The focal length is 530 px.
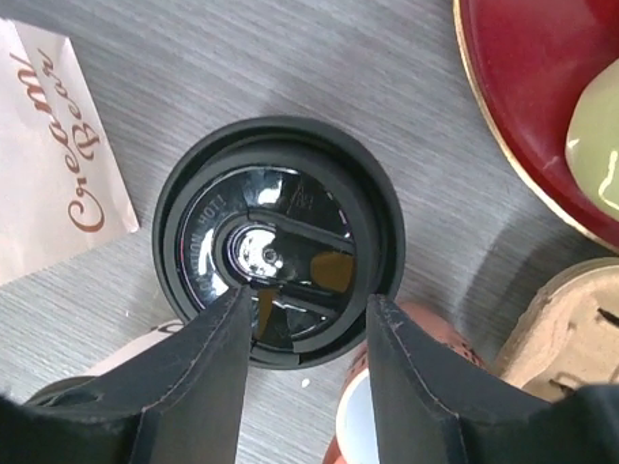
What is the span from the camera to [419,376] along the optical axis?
0.281 feet

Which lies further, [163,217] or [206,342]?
[163,217]

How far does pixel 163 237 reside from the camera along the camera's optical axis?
0.626 ft

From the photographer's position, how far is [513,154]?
0.810 ft

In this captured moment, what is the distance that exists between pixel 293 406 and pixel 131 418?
27.1cm

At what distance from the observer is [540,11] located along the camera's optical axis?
0.249 meters

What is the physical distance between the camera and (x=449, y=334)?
0.237 meters

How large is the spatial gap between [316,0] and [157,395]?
23.9cm

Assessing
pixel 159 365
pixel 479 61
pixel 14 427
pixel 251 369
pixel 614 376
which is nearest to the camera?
pixel 14 427

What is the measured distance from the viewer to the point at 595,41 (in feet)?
0.823

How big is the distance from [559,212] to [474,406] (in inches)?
8.02

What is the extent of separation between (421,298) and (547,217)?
79 mm

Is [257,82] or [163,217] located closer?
[163,217]

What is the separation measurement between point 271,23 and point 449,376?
232 millimetres

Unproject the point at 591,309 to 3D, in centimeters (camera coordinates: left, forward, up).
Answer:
(-14.2, 26.5, -3.9)

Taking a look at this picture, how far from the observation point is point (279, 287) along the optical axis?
0.611 ft

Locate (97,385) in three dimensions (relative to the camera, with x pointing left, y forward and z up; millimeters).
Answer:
(32, 80, -23)

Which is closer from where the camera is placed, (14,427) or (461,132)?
(14,427)

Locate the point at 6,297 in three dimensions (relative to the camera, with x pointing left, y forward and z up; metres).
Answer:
(0.187, 0.328, -0.040)

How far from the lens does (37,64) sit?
251 mm

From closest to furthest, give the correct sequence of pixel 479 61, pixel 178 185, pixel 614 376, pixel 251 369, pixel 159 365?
pixel 159 365
pixel 178 185
pixel 479 61
pixel 614 376
pixel 251 369

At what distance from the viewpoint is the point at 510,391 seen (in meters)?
0.079

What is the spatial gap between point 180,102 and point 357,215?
0.153 m
